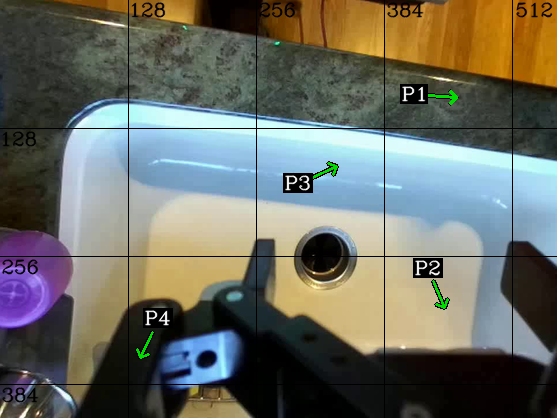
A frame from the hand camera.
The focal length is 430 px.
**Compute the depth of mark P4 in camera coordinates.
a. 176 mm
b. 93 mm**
b.

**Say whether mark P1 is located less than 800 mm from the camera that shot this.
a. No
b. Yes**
b.

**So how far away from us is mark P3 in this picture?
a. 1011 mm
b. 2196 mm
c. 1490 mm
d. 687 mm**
d.

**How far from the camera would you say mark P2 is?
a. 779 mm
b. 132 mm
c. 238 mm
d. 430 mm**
a.

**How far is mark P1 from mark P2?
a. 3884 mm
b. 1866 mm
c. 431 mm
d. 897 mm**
c.

